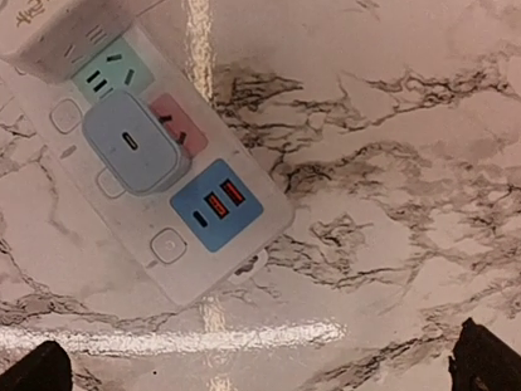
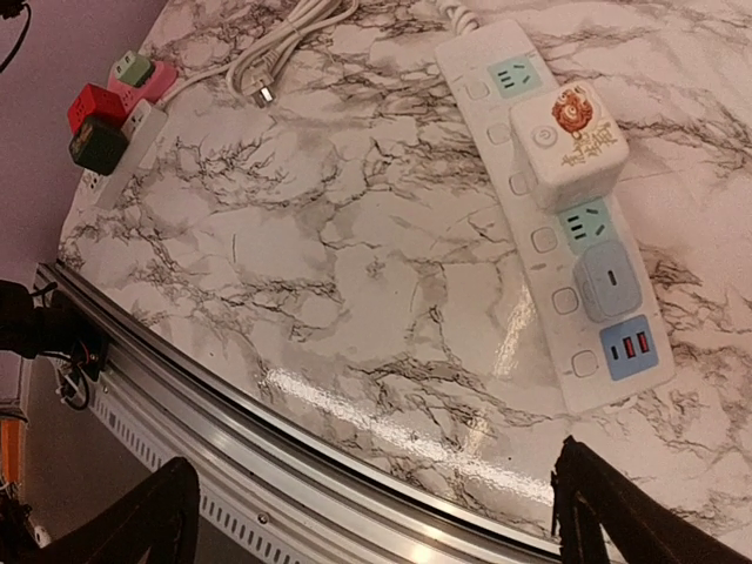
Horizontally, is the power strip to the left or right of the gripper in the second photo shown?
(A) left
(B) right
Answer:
B
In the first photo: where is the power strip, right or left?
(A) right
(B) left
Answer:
B
